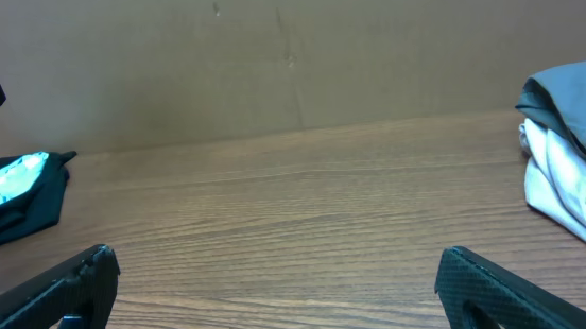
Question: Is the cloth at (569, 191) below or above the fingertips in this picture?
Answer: above

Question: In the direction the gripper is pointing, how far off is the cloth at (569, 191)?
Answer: 19.0 centimetres

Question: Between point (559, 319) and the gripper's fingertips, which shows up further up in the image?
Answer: the gripper's fingertips

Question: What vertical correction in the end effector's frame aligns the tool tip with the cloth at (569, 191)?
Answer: down by 10.1 centimetres

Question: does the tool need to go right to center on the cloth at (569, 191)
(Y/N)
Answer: Y

